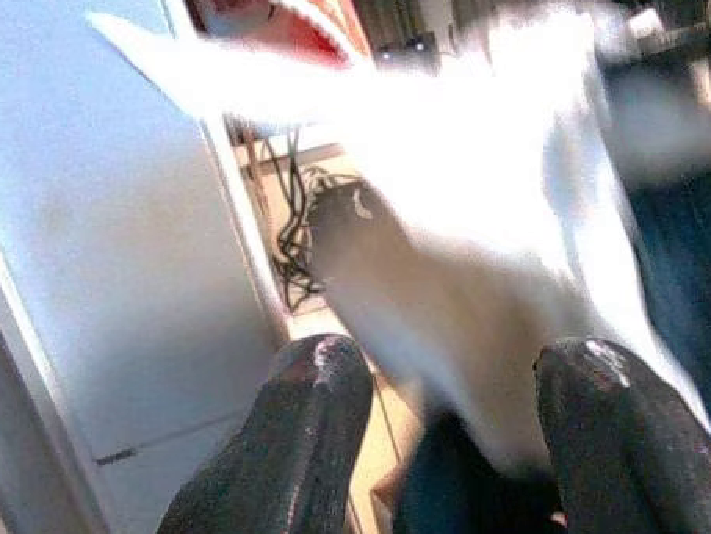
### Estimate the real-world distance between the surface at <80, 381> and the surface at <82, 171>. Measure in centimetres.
My estimate is 11.6 cm.

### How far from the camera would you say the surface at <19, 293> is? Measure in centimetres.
The depth is 34.8 cm.

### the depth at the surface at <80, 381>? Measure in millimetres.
I'd estimate 358 mm.

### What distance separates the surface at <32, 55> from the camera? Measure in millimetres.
Around 341 mm.

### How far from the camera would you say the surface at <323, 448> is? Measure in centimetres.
Somewhere near 7.1 cm.

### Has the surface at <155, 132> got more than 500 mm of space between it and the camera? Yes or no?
no

